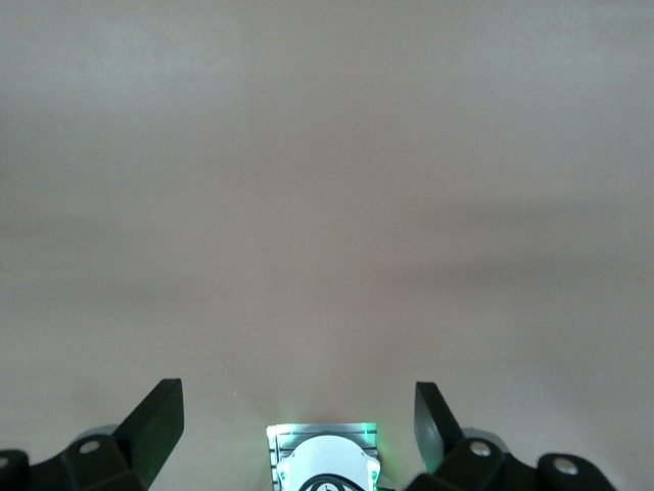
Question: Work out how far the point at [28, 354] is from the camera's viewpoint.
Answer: About 26.0 inches

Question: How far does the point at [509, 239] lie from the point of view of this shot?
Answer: About 23.3 inches

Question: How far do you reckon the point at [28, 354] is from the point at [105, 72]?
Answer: About 19.0 inches

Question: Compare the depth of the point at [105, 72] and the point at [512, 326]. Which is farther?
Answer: The point at [512, 326]

